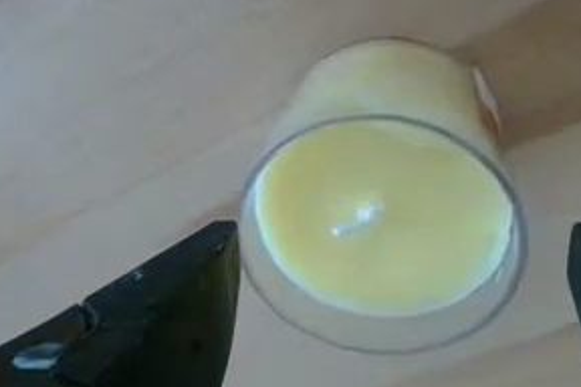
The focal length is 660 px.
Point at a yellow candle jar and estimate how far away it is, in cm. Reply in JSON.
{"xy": [384, 230], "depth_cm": 12.2}
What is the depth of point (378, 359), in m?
0.184
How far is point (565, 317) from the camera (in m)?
0.169
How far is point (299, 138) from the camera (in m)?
0.115
